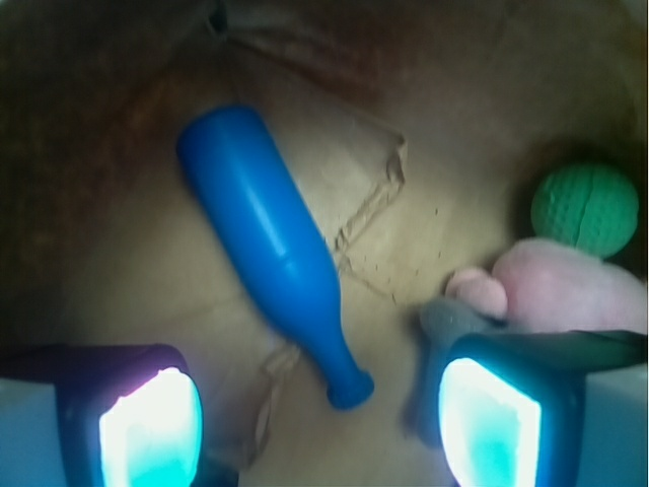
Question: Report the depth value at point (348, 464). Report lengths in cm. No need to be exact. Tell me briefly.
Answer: Roughly 13 centimetres from the viewpoint.

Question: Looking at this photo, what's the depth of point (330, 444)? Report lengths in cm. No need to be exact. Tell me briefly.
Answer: Somewhere near 13 centimetres.

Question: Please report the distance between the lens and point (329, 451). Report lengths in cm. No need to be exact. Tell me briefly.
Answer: About 13 centimetres.

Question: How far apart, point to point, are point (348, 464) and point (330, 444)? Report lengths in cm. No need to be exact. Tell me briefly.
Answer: The distance is about 1 centimetre.

